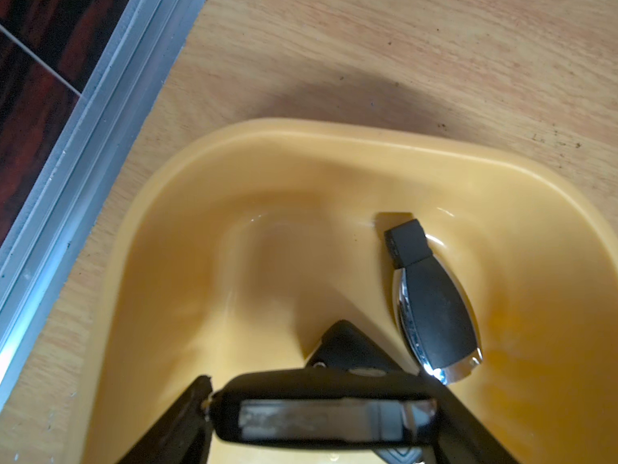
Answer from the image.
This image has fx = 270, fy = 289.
Input: State the gripper-frame displacement from the fingertips to the yellow storage box @ (332,131). Measure in metres.
Output: 0.008 to the right, then 0.075 up, then 0.041 forward
Input: Find the left/right offset of the car key @ (315,420) relative to the tips of the gripper. Measure in metres.
Output: 0.001 to the right
Input: So how far away from us is the car key @ (315,420) in this picture (metres)? Leave out the unit.
Output: 0.064
